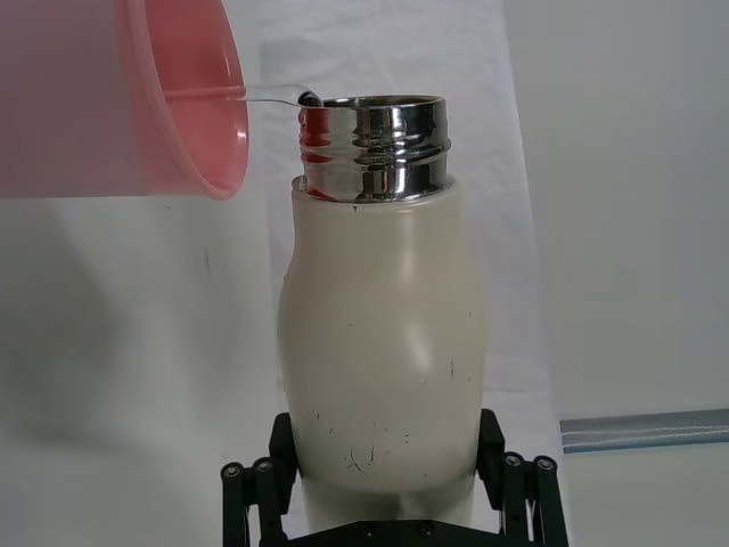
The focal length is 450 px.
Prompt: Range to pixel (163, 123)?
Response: roughly 9.5 centimeters

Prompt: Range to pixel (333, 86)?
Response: roughly 56.9 centimeters

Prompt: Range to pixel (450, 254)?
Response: roughly 13.2 centimeters

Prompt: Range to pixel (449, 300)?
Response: roughly 13.3 centimeters

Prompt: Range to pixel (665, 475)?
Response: roughly 69.7 centimeters

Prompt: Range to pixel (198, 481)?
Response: roughly 27.3 centimeters

